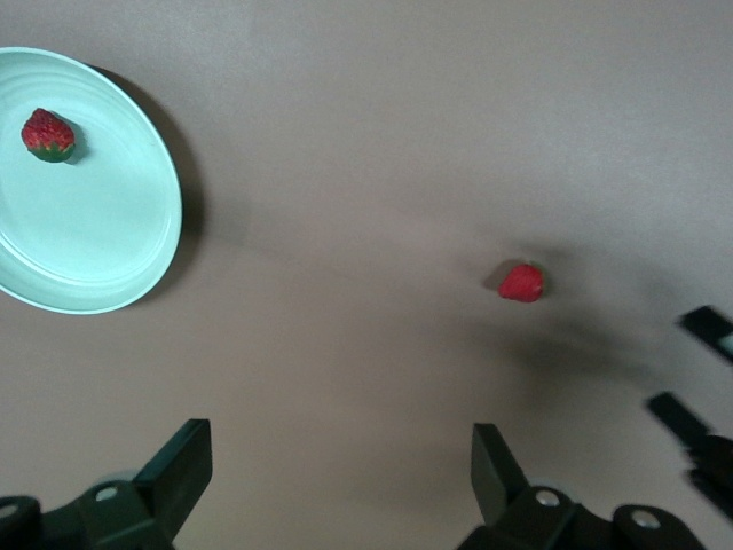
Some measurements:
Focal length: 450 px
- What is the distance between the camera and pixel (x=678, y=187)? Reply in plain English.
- 339 millimetres or so.
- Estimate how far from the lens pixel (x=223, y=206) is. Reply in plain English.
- It's about 357 millimetres away.
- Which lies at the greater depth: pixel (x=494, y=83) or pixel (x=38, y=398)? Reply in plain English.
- pixel (x=38, y=398)
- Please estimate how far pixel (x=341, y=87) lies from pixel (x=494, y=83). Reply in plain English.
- Estimated: 111 millimetres.
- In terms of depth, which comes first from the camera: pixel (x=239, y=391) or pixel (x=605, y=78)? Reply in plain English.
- That's pixel (x=605, y=78).
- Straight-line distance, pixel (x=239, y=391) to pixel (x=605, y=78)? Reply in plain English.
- Straight line: 395 millimetres.
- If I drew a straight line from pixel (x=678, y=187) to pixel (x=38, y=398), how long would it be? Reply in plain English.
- Roughly 596 millimetres.
